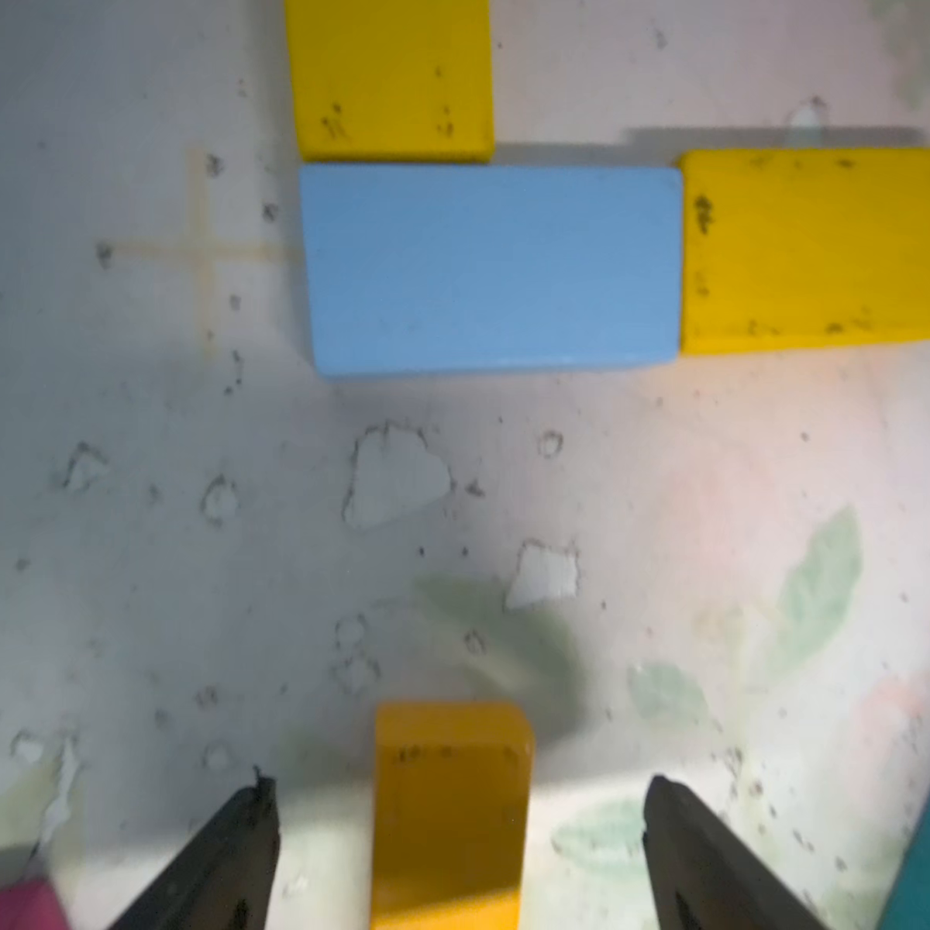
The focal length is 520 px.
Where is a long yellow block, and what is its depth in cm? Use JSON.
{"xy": [835, 243], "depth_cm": 8.7}
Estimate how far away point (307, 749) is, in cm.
10.3
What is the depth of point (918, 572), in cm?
11.6
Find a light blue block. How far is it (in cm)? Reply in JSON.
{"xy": [469, 266], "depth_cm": 7.9}
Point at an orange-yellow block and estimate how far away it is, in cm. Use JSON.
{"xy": [453, 769], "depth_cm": 9.0}
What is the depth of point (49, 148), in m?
0.082
